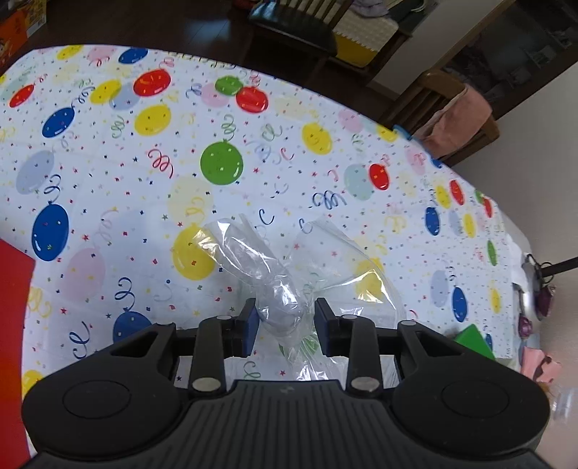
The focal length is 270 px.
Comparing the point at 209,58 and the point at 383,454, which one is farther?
the point at 209,58

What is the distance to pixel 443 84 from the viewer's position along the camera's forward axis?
0.613 metres

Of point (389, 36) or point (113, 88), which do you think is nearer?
point (113, 88)

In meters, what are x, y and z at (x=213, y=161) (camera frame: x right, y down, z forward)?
(-0.071, -0.078, 0.249)

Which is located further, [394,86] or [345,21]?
[394,86]

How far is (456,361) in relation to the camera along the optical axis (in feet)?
0.198

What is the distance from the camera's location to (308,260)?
0.254 meters

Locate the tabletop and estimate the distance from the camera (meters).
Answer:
(108,180), 0.203 meters

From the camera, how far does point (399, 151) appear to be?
366 mm

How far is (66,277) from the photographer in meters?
0.166

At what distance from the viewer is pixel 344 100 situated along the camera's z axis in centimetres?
149.0

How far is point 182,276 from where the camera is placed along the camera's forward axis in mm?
207

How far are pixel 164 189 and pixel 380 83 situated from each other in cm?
194.6

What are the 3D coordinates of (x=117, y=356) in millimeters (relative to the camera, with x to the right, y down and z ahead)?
(-50, 34, 63)

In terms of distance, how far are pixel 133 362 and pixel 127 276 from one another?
15.2cm

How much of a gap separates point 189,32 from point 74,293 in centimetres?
180.0

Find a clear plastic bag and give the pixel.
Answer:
[285,274]

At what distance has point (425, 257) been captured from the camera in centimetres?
32.0

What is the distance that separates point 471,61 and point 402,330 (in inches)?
136.42
